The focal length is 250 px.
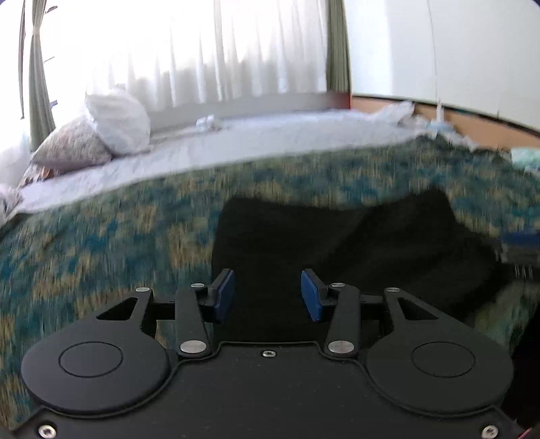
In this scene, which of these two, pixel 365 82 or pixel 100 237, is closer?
pixel 100 237

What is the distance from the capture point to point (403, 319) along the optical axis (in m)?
0.068

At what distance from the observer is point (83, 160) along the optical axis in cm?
85.0

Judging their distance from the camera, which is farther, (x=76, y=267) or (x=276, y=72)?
(x=276, y=72)

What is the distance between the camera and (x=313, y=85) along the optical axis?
1.745 m

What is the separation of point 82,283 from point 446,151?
920mm

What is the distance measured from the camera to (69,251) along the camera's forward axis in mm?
312

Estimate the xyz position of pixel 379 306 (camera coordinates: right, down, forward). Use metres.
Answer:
(0.044, 0.038, 0.088)

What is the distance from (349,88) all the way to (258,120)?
808mm

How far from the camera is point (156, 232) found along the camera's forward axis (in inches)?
13.89

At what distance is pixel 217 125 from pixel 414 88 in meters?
1.112

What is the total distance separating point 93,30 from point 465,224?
6.935 ft

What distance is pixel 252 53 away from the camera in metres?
1.523

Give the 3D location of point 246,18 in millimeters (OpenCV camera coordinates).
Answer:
(-158, -1350, 1386)

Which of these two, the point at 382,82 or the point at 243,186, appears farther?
the point at 382,82

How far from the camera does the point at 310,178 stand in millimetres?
516

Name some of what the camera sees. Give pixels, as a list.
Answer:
- black pants (354, 250)

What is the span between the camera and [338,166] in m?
0.580
